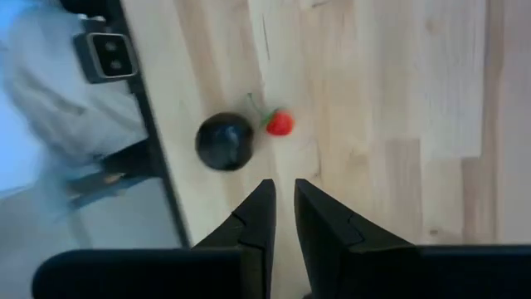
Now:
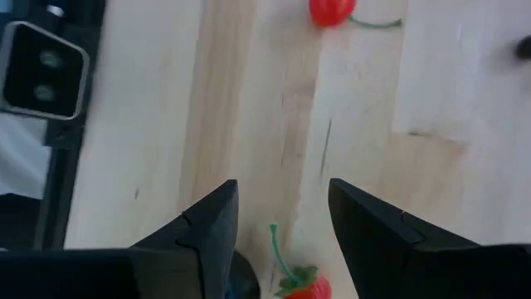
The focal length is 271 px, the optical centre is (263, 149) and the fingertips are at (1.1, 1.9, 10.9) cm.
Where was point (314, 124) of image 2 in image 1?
[253, 21]
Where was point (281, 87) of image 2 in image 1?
[228, 7]
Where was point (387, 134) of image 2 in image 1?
[298, 13]
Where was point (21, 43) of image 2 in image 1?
[97, 43]
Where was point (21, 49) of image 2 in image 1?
[98, 46]
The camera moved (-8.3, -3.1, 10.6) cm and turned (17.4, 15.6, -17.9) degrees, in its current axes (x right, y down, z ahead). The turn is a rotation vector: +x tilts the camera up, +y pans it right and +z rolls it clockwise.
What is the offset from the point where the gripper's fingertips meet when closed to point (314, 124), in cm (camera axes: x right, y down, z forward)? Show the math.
Match in image 1: (253, 21)
Lens distortion: small
With the camera's turn undone = (253, 21) rotated by (-17.4, -15.6, 17.9) degrees = (208, 100)
Disparity in x = 208 - 314 = -106 px
Pixels from centre = 208 - 263 = -55 px
Depth = (focal length * move right - pixels from centre * move ahead) / disparity = (271 * (-8.3) - (-55) * 10.6) / (-106) = (-2249.3 - (-583)) / (-106) = -1666.3 / (-106) = 15.7 cm
Right of the camera = (x - centre x) * depth / focal length = (314 - 263) * 15.7 / 271 = 3.0 cm
Down from the camera = (y - centre y) * depth / focal length = (124 - 149) * 15.7 / 271 = -1.4 cm
Offset = (right, down, depth) - fingertips = (3.0, -1.4, 15.7) - (1.1, 1.9, 10.9) = (1.9, -3.3, 4.8) cm
Between the fingers? no
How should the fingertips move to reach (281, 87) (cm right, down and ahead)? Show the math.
Match in image 1: (228, 7)
Lens distortion: small
With the camera's turn undone = (228, 7) rotated by (-17.4, -15.6, 17.9) degrees = (189, 80)
Disparity in x = 189 - 281 = -92 px
Pixels from centre = 189 - 263 = -74 px
Depth = (focal length * move right - pixels from centre * move ahead) / disparity = (271 * (-8.3) - (-74) * 10.6) / (-92) = (-2249.3 - (-784.4)) / (-92) = -1464.9 / (-92) = 15.9 cm
Right of the camera = (x - centre x) * depth / focal length = (281 - 263) * 15.9 / 271 = 1.1 cm
Down from the camera = (y - centre y) * depth / focal length = (87 - 149) * 15.9 / 271 = -3.6 cm
Offset = (right, down, depth) - fingertips = (1.1, -3.6, 15.9) - (1.1, 1.9, 10.9) = (0.0, -5.5, 5.0) cm
Between the fingers? no
